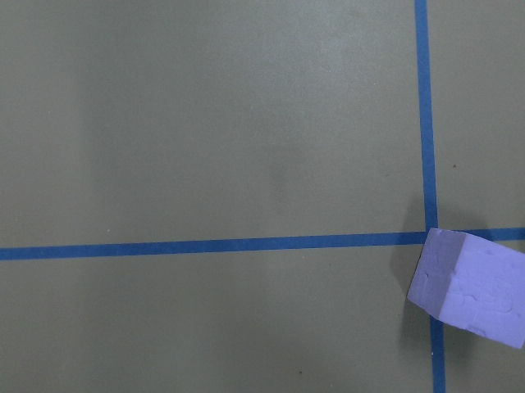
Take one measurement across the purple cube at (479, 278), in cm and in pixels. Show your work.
Actual size ~ 6.0 cm
Edges: (462, 328), (492, 241)
Apparent size = sqrt((492 - 462)**2 + (328 - 241)**2) = 92 px
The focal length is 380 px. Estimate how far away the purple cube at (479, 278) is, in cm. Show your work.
Depth = focal length * actual size / apparent size = 380 * 6.0 / 92 = 24.8 cm
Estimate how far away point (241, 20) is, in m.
0.314
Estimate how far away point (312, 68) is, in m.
0.312
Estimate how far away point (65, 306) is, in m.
0.309
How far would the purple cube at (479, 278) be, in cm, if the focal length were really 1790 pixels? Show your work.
Depth = focal length * actual size / apparent size = 1790 * 6.0 / 92 = 116.7 cm
